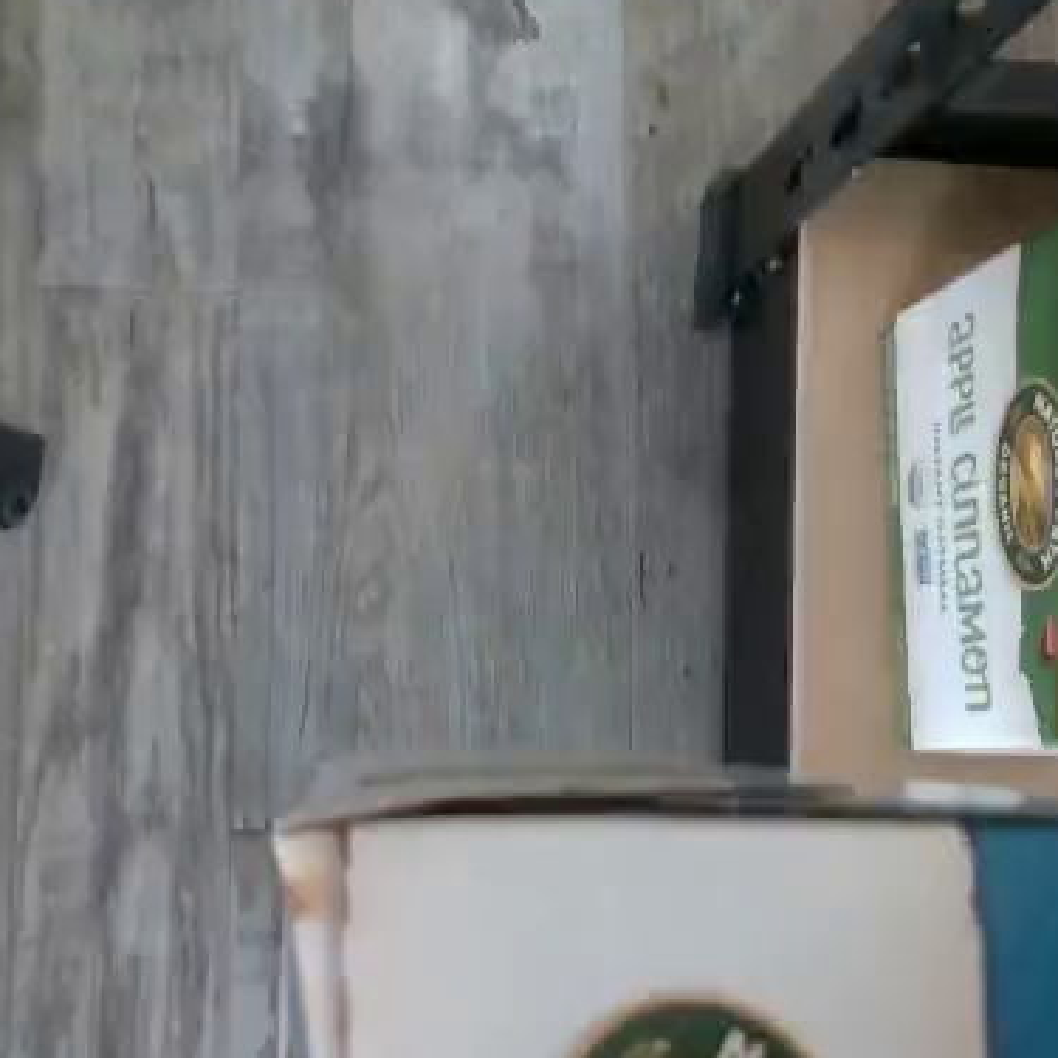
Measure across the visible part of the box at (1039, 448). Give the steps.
Real span ≈ 12.2 cm
Edge pixels: (1039, 235), (1039, 749)
Span in pixels = 749 − 235 = 514 px
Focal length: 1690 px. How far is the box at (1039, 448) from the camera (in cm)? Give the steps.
Depth = focal length × real span / span in pixels = 1690 × 12.2 / 514 = 40.1 cm
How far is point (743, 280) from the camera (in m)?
0.540
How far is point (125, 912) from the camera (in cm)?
55.2
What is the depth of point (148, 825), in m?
0.555
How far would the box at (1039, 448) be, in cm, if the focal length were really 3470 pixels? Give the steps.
Depth = focal length × real span / span in pixels = 3470 × 12.2 / 514 = 82.4 cm
